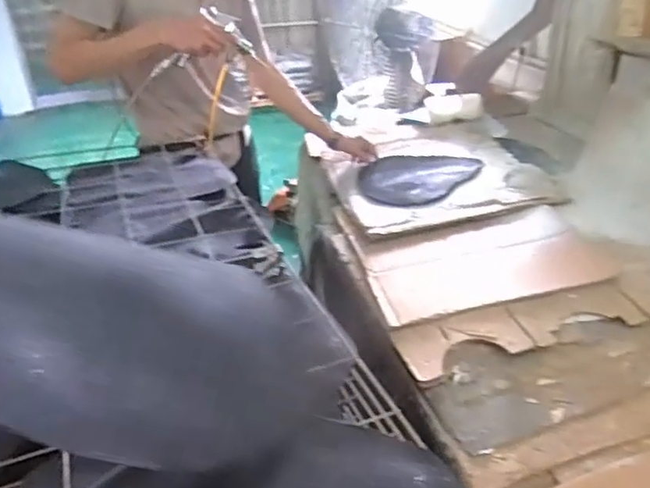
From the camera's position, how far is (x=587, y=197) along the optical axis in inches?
54.52

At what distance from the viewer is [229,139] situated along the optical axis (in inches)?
61.69

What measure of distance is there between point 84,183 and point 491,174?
98.2 centimetres

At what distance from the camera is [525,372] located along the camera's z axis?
99.0 centimetres

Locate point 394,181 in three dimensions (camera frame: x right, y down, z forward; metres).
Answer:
(0.192, -0.168, 1.629)

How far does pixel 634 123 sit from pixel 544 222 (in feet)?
0.996

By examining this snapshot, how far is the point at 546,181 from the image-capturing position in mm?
1513

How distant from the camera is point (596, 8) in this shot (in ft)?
5.267

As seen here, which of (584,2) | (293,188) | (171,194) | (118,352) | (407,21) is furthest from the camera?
(293,188)

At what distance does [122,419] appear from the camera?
0.336 m

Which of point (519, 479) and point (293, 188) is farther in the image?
point (293, 188)

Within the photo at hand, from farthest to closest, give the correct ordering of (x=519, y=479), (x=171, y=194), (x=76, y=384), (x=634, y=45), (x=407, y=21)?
1. (x=407, y=21)
2. (x=634, y=45)
3. (x=171, y=194)
4. (x=519, y=479)
5. (x=76, y=384)

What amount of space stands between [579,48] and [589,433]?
1.242m

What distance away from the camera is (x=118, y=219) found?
3.368ft

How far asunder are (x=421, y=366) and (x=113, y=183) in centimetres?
67.6

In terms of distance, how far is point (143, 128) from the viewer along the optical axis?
1556mm

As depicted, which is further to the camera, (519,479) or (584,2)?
(584,2)

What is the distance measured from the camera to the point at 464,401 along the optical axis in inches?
38.30

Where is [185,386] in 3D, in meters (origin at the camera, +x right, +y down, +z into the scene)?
(-0.087, 0.091, 0.385)

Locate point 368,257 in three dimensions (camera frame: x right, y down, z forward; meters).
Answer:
(0.100, 0.030, 1.330)

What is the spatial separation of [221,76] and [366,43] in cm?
103.2

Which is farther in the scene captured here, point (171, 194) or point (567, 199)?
point (567, 199)

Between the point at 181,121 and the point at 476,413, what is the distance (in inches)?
39.32
